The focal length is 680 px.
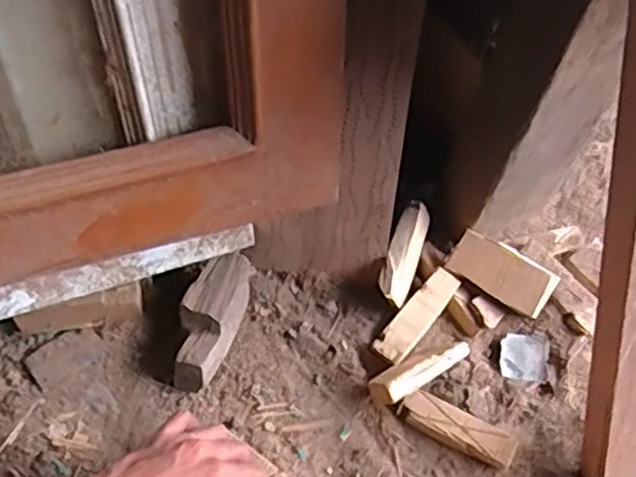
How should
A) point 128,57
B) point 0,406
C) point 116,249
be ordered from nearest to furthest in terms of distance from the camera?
point 128,57 < point 116,249 < point 0,406

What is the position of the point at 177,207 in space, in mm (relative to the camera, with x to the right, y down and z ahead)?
(-129, -28, 623)

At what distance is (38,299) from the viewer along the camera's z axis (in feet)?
2.272

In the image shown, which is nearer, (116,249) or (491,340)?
(116,249)

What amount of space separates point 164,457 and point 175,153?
25.3cm

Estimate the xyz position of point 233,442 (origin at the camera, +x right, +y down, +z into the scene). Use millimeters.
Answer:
(-70, 169, 564)

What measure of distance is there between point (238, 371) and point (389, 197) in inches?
10.15

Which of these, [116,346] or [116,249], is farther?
[116,346]

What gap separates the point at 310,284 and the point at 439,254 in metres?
0.166

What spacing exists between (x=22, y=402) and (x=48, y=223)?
23.6 centimetres

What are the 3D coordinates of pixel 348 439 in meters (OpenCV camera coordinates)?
(0.033, 0.217, 0.732)

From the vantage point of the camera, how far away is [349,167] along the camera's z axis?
73.2cm

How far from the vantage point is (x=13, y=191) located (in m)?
0.547

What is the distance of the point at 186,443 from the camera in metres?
0.530

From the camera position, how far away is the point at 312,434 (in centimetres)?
73.4

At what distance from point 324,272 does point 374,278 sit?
0.061 m

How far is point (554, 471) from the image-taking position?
718mm

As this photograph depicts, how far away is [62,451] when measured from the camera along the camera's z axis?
0.698 meters

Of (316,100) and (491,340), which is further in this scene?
(491,340)

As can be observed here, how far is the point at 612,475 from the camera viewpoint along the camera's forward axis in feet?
2.179

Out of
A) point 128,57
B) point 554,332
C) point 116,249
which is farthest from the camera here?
point 554,332

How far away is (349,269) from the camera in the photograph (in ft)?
2.645

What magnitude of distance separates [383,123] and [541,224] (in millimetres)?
292
